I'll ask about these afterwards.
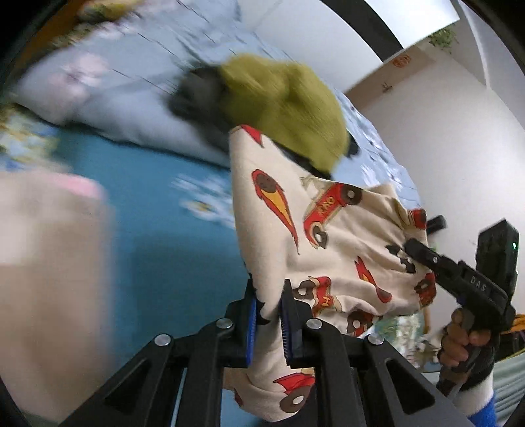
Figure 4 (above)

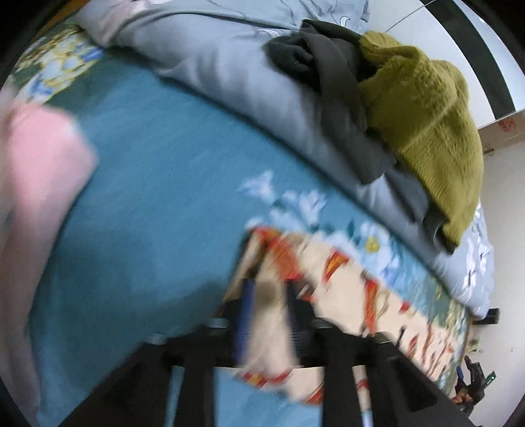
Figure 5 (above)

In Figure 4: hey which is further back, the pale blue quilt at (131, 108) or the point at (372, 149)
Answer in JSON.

{"value": "point at (372, 149)"}

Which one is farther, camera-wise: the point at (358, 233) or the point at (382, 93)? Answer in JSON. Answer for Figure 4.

{"value": "point at (382, 93)"}

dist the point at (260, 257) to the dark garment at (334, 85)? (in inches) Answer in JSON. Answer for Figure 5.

{"value_in": 6.9}

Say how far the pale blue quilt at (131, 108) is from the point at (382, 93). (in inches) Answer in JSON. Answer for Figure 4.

{"value_in": 137.2}

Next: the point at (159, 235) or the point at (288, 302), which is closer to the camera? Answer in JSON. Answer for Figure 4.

{"value": "point at (288, 302)"}

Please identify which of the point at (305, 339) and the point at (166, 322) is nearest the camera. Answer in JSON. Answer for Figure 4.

{"value": "point at (305, 339)"}

